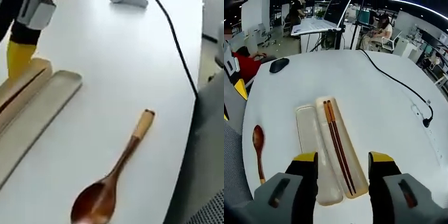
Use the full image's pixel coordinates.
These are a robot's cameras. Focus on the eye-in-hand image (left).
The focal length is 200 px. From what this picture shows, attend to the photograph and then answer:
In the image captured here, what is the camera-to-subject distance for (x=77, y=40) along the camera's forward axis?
427 mm

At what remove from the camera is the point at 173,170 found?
0.231 meters

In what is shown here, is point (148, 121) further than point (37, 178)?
Yes

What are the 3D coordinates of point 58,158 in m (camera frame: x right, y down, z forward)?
(-0.065, 0.056, 0.237)

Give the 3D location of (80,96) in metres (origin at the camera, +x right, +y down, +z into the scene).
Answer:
(-0.047, -0.023, 0.307)

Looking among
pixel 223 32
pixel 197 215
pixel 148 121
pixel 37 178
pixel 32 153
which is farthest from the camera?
pixel 223 32

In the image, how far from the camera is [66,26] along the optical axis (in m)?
0.482

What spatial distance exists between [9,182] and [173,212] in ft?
0.661

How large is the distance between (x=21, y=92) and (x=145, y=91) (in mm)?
196

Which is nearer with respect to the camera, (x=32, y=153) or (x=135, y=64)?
(x=32, y=153)

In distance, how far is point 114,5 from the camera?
1.977 feet

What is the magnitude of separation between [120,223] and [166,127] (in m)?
0.144

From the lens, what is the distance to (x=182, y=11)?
0.615 m

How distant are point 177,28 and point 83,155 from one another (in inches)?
17.62

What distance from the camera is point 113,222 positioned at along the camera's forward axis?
0.188 m

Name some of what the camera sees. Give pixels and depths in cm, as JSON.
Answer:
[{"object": "spoon", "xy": [111, 174], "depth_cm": 21.9}, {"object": "case", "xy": [6, 132], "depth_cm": 25.8}]

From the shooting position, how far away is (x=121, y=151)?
24.6cm

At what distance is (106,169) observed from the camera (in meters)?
0.230
